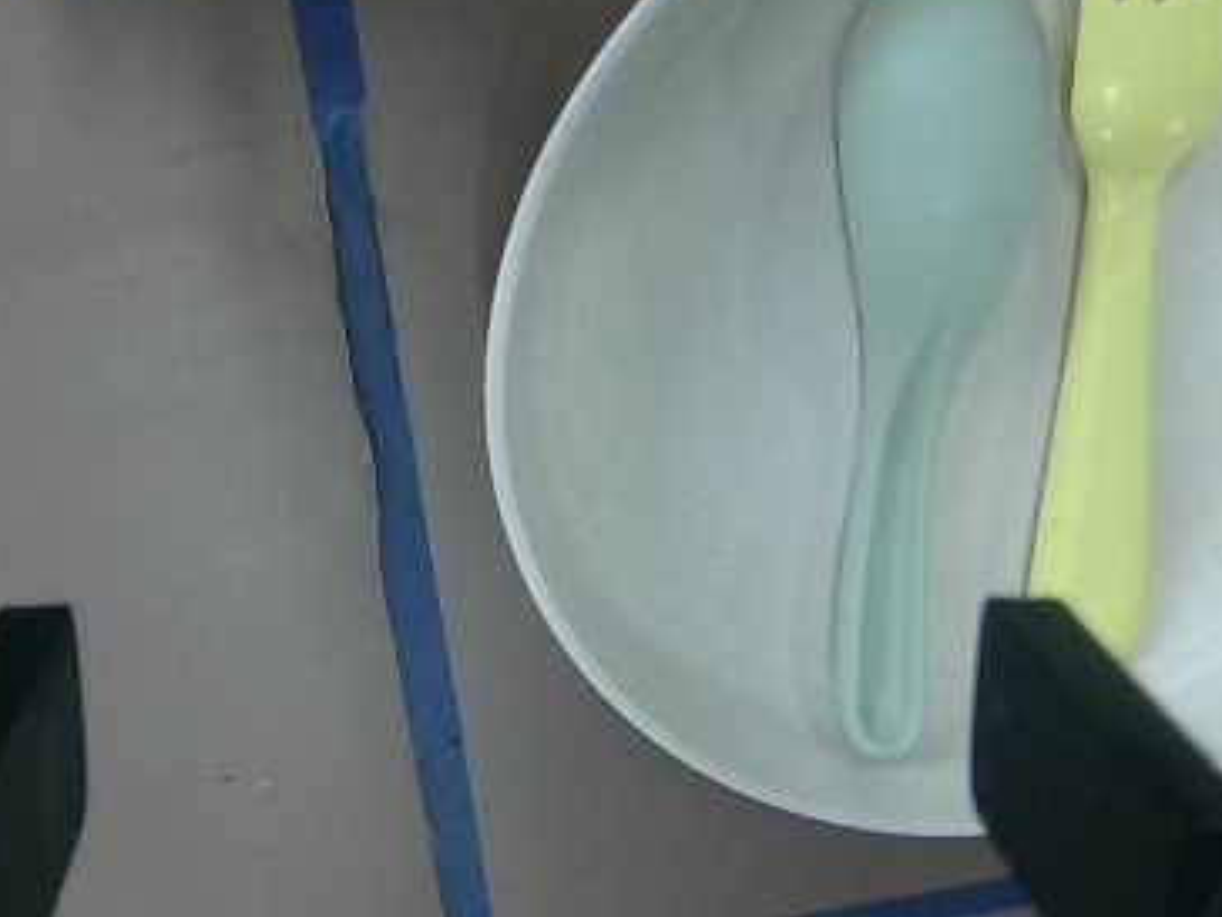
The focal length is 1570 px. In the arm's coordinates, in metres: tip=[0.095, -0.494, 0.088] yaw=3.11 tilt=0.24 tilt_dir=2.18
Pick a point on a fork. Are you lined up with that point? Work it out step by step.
Fork: pixel (1149, 48)
Where the gripper would land: (391, 219)
Offset right in the image ≈ 0.122 m
Offset up in the image ≈ 0.030 m
Image right, in the arm's axes = (cos(yaw), sin(yaw)) = (cos(3.11), sin(3.11)) = (-1.000, 0.032)
Image up, in the arm's axes = (-sin(yaw), cos(yaw)) = (-0.032, -1.000)
Move = offset right × image right + offset up × image up = 0.122 × (-1.000, 0.032) + 0.030 × (-0.032, -1.000) = (-0.123, -0.026) m
Goal = tip + move = (0.095, -0.494) + (-0.123, -0.026) = (-0.028, -0.520) m
Distance to move = √((-0.123)² + (-0.026)²) = 0.126 m
Lined up (within 0.02 m)? 0.126 ≥ 0.02, so no
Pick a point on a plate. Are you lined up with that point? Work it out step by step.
Plate: pixel (673, 317)
Where the gripper would land: (391, 219)
Offset right in the image ≈ 0.051 m
Offset up in the image ≈ -0.021 m
Image right, in the arm's axes = (cos(yaw), sin(yaw)) = (cos(3.11), sin(3.11)) = (-1.000, 0.032)
Image up, in the arm's axes = (-sin(yaw), cos(yaw)) = (-0.032, -1.000)
Move = offset right × image right + offset up × image up = 0.051 × (-1.000, 0.032) + (-0.021) × (-0.032, -1.000) = (-0.050, 0.023) m
Goal = tip + move = (0.095, -0.494) + (-0.050, 0.023) = (0.045, -0.471) m
Distance to move = √((-0.050)² + 0.023²) = 0.055 m
Lined up (within 0.02 m)? 0.055 ≥ 0.02, so no
